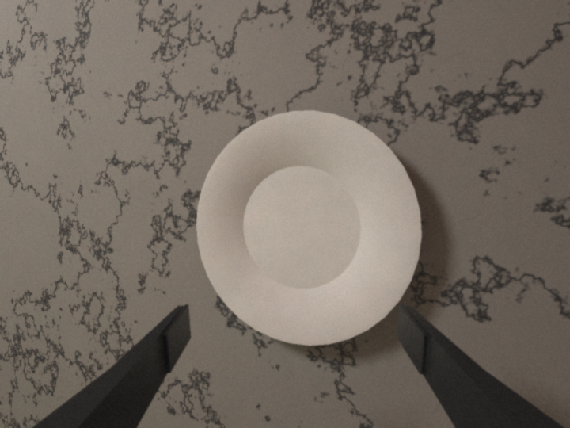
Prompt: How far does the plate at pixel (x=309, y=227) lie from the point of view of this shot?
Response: About 6.7 inches

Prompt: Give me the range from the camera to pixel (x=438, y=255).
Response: About 5.9 inches

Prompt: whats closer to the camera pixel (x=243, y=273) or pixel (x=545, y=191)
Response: Pixel (x=545, y=191)

